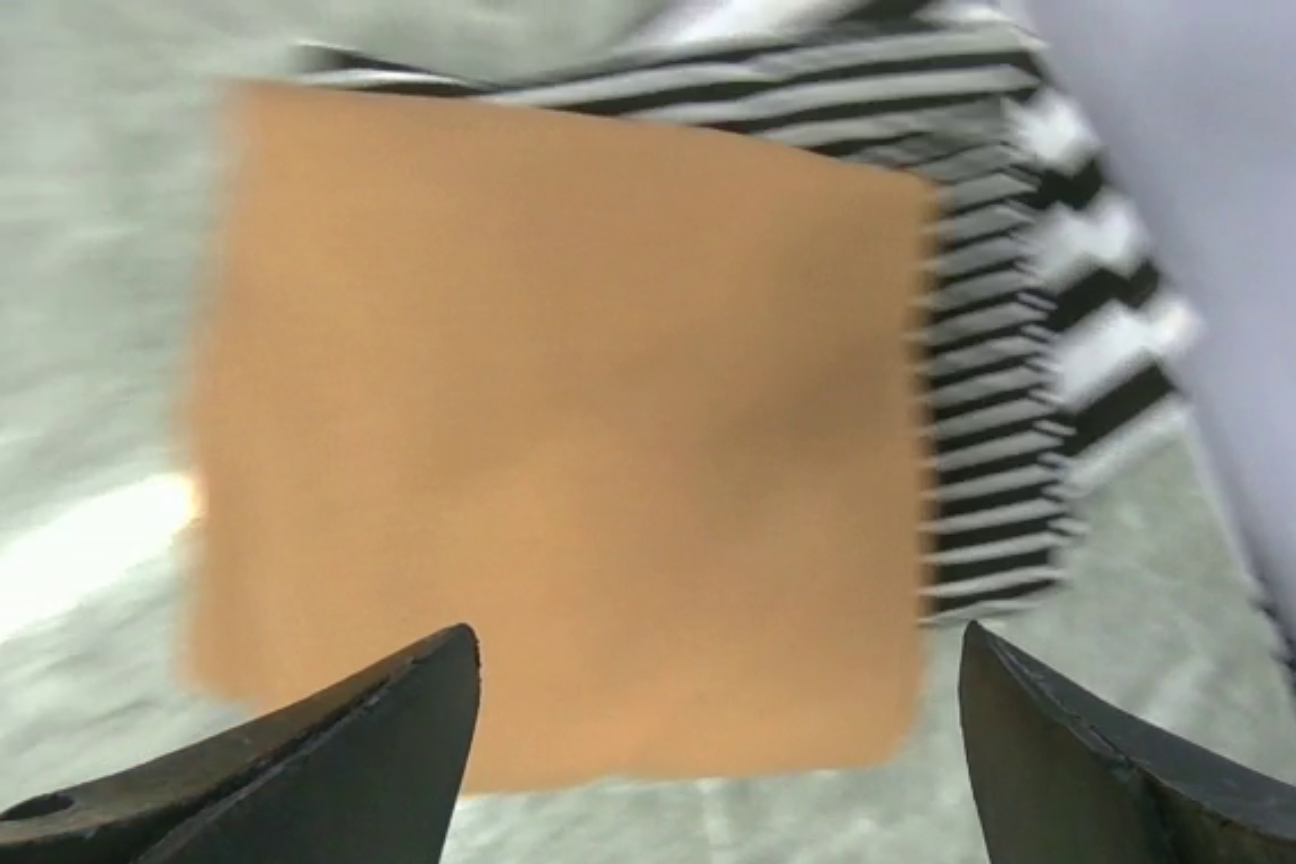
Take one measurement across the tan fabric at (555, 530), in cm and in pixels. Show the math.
True size ≈ 17.7 cm
Endpoints: (533, 786), (592, 118)
Size in pixels = √((592 − 533)² + (786 − 118)²) = 671 px
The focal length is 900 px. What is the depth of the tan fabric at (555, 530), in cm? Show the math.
Depth = focal length × true size ÷ size in pixels = 900 × 17.7 ÷ 671 = 23.7 cm
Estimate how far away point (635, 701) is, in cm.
24.4
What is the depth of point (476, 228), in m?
0.220
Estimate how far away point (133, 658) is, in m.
0.271
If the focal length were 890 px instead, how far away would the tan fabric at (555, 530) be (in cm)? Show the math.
Depth = focal length × true size ÷ size in pixels = 890 × 17.7 ÷ 671 = 23.5 cm
